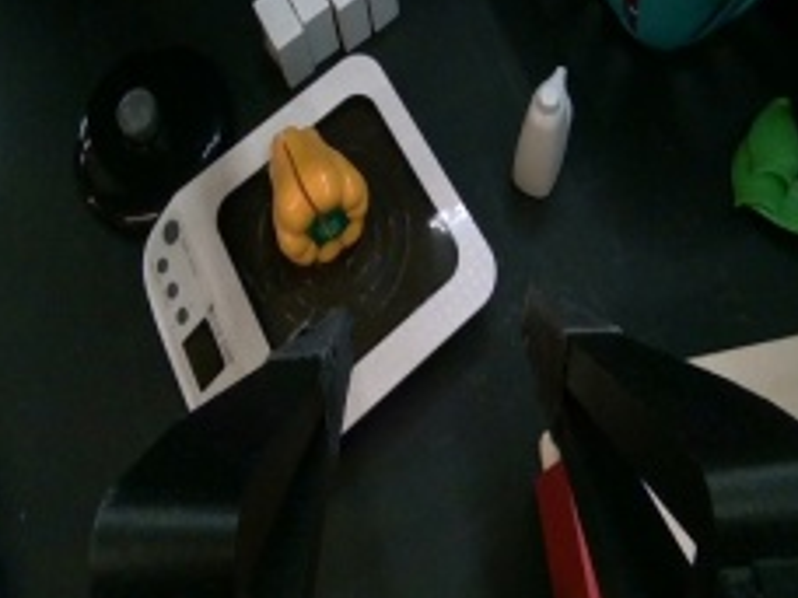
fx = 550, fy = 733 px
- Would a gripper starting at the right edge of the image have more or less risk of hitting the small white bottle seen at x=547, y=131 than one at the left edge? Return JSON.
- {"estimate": "more"}
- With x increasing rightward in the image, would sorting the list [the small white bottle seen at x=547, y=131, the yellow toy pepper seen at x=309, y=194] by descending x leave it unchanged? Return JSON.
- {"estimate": "yes"}
